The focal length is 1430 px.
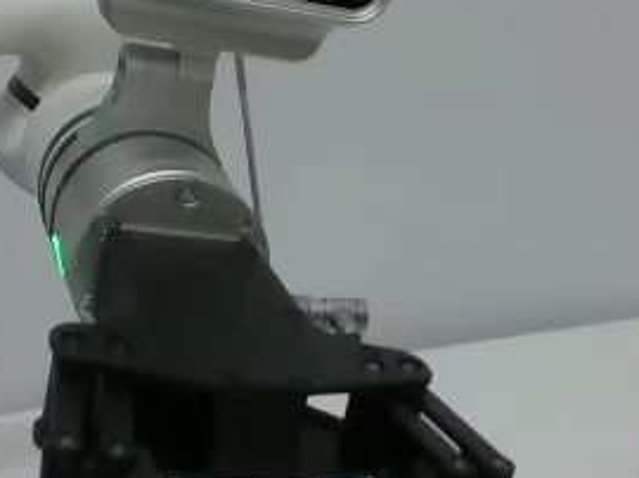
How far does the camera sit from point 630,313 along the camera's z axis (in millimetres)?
880

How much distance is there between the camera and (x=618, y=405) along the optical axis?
723 mm

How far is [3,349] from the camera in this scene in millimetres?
834

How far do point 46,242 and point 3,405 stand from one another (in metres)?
0.100

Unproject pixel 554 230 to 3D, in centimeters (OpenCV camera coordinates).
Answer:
(14.3, -0.5, 86.6)

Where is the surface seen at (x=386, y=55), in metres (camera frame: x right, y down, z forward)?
(0.040, -0.108, 0.837)

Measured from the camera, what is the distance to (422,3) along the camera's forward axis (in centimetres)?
83.3

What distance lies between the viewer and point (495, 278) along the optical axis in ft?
2.852

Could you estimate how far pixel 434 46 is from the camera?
0.838 m

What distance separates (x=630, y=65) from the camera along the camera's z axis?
2.791 ft

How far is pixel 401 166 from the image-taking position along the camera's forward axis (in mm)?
851

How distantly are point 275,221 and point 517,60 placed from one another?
0.172m

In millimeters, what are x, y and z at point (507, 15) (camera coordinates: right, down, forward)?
(111, -132, 839)

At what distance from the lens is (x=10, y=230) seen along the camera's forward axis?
0.822 m
